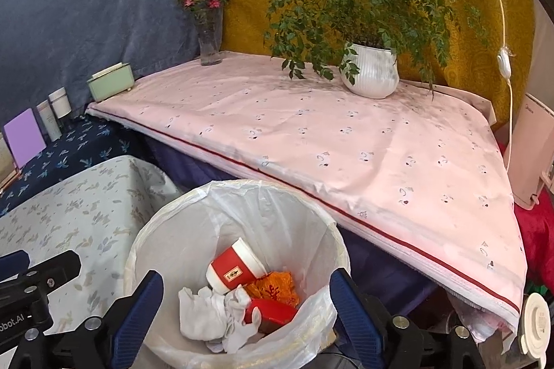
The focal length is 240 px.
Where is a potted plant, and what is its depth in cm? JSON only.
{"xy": [346, 24], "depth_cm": 44.2}
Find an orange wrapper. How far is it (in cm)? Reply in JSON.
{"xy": [276, 286], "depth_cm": 40.1}
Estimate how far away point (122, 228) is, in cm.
31.3
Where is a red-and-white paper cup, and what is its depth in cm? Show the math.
Location: (237, 265)
Endpoints: (220, 254), (244, 284)
Apparent span = sqrt((244 - 220)**2 + (284 - 254)**2) = 38 px
Physical span ~ 6.3 cm
Distance from the camera = focal length * physical span / apparent span = 240 * 6.3 / 38 = 39.8 cm
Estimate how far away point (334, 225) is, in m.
0.26
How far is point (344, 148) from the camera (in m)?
0.34
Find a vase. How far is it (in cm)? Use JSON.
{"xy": [378, 77], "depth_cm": 44.3}
